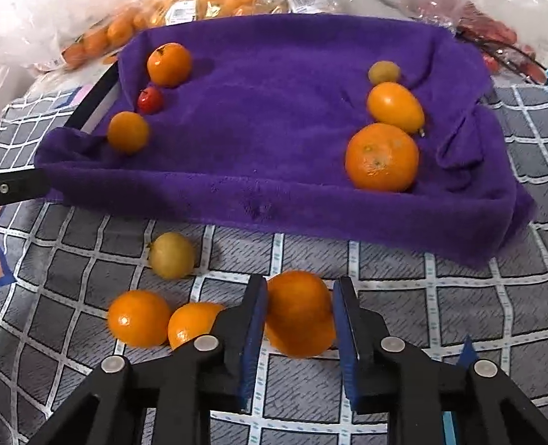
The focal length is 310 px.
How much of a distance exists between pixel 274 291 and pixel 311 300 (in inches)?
0.60

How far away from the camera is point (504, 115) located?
0.194m

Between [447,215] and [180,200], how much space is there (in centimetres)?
14.2

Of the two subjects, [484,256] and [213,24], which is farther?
[213,24]

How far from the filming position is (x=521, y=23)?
0.220 metres

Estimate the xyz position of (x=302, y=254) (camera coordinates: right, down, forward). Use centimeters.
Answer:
(1.6, 1.8, 17.0)

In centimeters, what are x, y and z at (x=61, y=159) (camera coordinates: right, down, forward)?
(-17.2, -4.8, 20.2)

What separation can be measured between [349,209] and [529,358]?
131mm

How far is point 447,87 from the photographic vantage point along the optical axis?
0.637 ft

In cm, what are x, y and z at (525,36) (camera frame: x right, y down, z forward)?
(29.1, -21.7, 22.1)

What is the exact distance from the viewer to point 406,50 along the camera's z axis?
0.225m

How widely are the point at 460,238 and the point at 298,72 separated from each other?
189 mm

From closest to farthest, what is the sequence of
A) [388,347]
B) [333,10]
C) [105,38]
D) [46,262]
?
1. [388,347]
2. [46,262]
3. [333,10]
4. [105,38]

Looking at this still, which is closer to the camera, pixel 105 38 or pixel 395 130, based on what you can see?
pixel 395 130

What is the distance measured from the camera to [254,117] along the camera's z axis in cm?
22.0

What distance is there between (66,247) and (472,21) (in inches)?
17.20

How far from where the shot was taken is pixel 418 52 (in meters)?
0.219

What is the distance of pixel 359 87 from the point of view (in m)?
0.223

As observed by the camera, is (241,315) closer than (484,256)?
Yes

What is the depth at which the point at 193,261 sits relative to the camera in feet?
0.551

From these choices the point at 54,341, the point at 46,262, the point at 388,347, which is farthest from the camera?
the point at 46,262

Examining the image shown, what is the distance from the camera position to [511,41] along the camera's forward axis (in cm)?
21.5

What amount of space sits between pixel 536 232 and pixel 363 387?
16.9 centimetres
